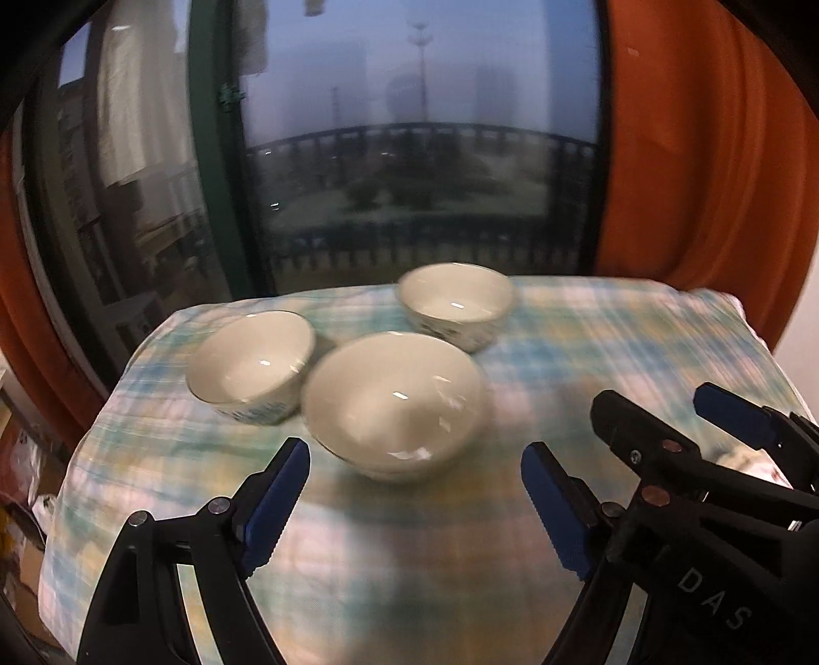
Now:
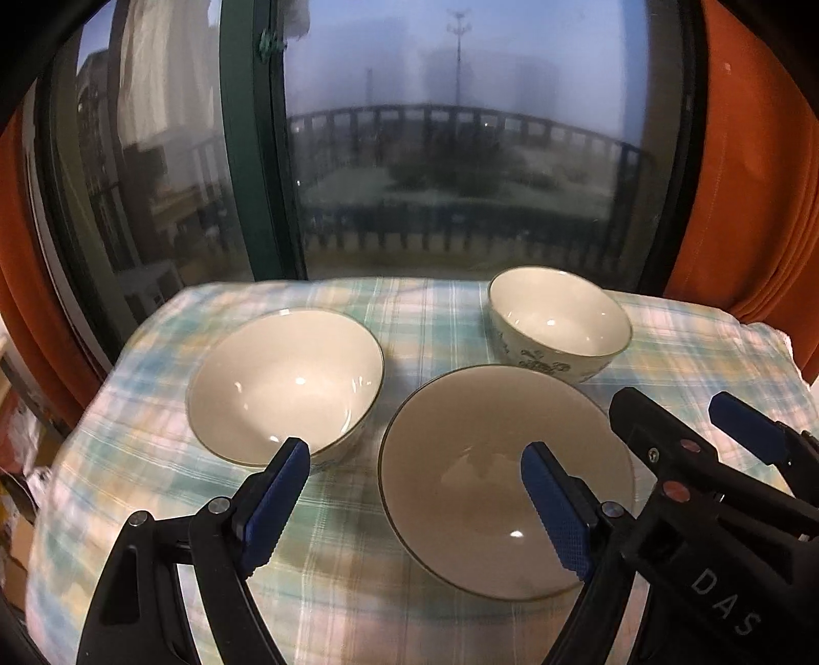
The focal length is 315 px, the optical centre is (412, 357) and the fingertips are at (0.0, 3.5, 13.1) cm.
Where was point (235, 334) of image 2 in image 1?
[217, 334]
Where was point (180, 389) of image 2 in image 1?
[178, 384]
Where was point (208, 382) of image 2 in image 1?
[199, 375]
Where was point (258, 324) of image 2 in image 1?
[233, 325]
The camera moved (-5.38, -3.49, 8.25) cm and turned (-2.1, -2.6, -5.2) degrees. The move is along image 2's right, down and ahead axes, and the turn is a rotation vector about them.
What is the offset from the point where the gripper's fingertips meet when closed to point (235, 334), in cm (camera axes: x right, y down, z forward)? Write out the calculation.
Match in image 1: (217, 334)
Lens distortion: too large to triangulate
Depth by eye ≈ 20.2 cm
Right of the camera ≈ -12.8 cm
Down from the camera ≈ -1.7 cm
From the fingertips = (right, down, depth) - fingertips = (-12.8, -1.7, 20.2) - (0.0, 3.5, 13.1) = (-12.8, -5.2, 7.1) cm
Is that point where the fingertips would close? no
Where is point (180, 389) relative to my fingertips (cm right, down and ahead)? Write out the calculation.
Match in image 1: (178, 384)
Lens distortion: too large to triangulate
Depth by eye ≈ 24.9 cm
Right of the camera ≈ -23.0 cm
Down from the camera ≈ 3.2 cm
From the fingertips = (right, down, depth) - fingertips = (-23.0, 3.2, 24.9) - (0.0, 3.5, 13.1) = (-23.0, -0.3, 11.8) cm
Is that point where the fingertips would close? no
